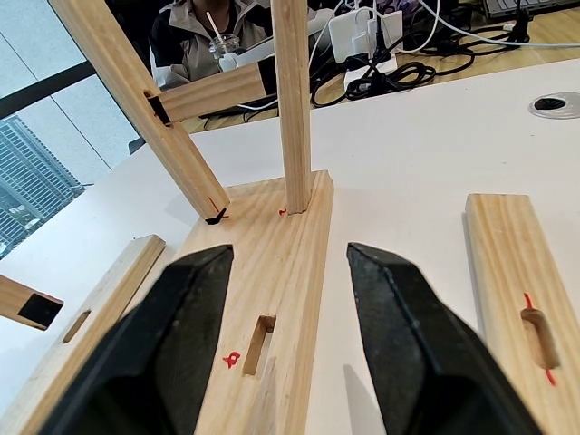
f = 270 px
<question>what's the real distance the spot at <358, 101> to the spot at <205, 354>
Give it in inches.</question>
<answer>18.4</answer>
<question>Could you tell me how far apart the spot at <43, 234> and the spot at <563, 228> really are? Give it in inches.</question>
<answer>26.3</answer>
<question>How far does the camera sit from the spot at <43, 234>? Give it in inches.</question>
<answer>18.4</answer>
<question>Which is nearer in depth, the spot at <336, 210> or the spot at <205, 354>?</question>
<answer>spot at <205, 354></answer>
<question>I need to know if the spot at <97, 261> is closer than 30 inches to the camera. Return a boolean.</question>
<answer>True</answer>
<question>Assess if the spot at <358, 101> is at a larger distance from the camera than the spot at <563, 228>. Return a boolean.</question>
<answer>True</answer>
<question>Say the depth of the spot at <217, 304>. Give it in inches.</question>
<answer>3.4</answer>
